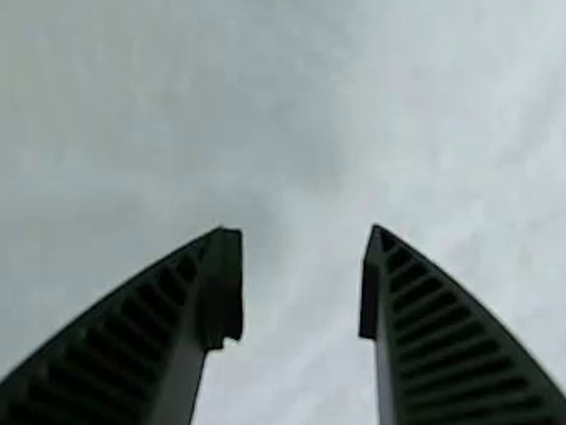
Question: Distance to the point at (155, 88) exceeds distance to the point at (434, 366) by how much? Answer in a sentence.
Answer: The gap is 0.044 metres.

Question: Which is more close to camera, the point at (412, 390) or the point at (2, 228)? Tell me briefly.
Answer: The point at (412, 390), I think.

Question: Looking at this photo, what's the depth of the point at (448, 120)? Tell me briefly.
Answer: Close to 0.146 metres.

